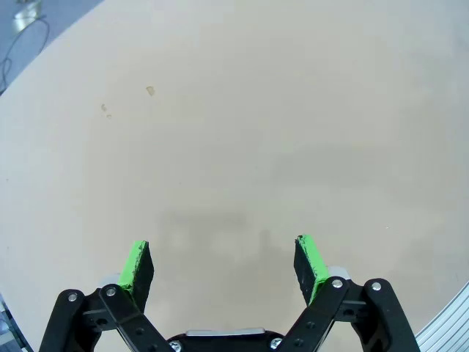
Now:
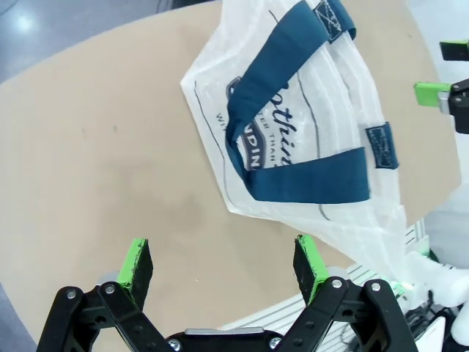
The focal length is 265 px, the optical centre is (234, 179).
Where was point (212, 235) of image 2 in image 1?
[345, 217]
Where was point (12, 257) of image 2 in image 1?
[37, 315]
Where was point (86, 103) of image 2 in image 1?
[100, 72]
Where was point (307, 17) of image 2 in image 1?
out of view
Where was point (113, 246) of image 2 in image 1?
[180, 276]
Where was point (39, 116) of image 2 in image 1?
[43, 111]
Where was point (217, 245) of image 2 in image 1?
[356, 232]
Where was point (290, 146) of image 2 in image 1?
out of view
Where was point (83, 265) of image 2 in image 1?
hidden
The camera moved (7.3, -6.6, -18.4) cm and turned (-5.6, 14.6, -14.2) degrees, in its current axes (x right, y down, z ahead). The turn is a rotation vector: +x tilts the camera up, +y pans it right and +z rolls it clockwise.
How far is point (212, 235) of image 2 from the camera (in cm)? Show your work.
In image 1: (345, 217)
Lens distortion: too large to triangulate
Depth by eye: about 45.0 cm
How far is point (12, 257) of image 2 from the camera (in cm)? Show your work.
In image 1: (37, 315)
Lens distortion: too large to triangulate
Depth by eye: about 37.3 cm
